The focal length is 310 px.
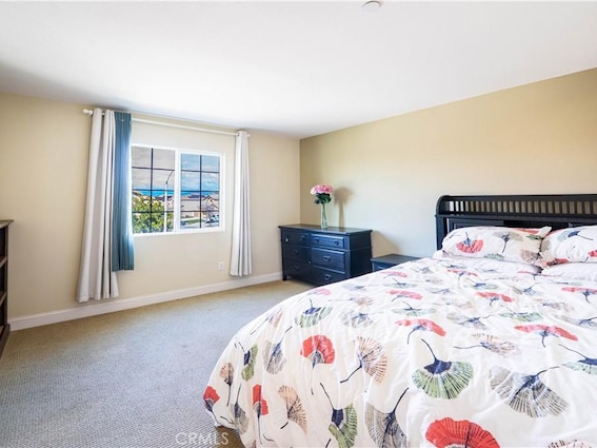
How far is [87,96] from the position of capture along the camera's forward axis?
296cm

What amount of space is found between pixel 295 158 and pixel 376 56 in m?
2.84

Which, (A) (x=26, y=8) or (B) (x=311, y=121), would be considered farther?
(B) (x=311, y=121)

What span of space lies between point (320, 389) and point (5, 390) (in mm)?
2122

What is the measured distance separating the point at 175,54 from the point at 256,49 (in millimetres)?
573

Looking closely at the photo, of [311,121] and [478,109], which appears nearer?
[478,109]

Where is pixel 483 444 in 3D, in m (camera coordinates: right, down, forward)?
(0.47, 0.55, 0.78)

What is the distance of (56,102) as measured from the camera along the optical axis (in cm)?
308

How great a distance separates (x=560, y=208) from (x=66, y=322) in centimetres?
470

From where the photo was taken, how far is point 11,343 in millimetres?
2631

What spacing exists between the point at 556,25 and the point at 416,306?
74.7 inches

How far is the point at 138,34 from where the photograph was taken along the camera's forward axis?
1.90 meters

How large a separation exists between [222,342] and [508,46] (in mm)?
3071

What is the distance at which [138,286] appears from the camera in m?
3.59

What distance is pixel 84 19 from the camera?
5.76ft

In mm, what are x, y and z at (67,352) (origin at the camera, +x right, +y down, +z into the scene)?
(-1831, 1020, 2469)

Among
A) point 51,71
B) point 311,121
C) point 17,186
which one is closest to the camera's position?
point 51,71

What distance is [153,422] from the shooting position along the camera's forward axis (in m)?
1.67

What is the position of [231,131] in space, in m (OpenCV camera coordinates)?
(-0.92, -1.26, 4.23)

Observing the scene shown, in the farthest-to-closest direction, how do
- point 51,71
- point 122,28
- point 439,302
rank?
point 51,71, point 122,28, point 439,302

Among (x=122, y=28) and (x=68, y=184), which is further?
(x=68, y=184)

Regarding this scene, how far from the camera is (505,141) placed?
9.46ft

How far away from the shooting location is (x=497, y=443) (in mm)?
763
